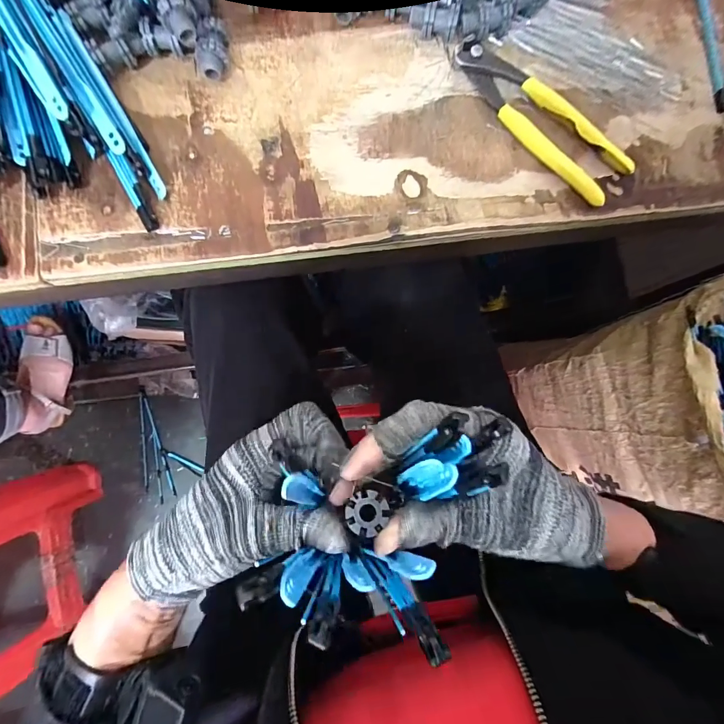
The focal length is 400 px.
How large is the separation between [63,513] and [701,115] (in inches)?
48.09

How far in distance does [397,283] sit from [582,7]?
0.905 feet

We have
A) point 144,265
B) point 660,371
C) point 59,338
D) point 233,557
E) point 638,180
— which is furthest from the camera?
point 59,338

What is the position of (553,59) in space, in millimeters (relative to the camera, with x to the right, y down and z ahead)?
(158, -250, 331)

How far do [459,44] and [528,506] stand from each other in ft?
1.127

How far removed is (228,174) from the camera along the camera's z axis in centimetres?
30.4

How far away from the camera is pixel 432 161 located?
31.6 cm

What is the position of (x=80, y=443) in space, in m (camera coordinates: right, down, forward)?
(-0.714, 0.208, 1.014)

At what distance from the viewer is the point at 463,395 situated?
1.445ft

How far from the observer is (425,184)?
1.022 feet

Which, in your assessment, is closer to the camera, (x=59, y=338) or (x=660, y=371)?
(x=660, y=371)

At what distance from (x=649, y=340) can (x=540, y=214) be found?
25.8cm

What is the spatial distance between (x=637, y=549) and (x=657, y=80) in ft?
1.186

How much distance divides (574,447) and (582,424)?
0.061 meters

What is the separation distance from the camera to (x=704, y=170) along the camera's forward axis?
1.076 feet

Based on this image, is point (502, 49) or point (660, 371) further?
point (660, 371)

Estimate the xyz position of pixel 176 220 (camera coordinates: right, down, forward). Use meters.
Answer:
(-0.137, -0.104, 0.295)

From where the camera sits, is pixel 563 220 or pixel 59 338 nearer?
pixel 563 220

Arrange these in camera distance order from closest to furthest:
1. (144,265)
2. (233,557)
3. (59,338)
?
(233,557)
(144,265)
(59,338)

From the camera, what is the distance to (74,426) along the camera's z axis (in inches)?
40.33

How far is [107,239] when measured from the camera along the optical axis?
292 mm

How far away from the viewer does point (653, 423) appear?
463 mm

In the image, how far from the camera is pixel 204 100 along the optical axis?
309mm
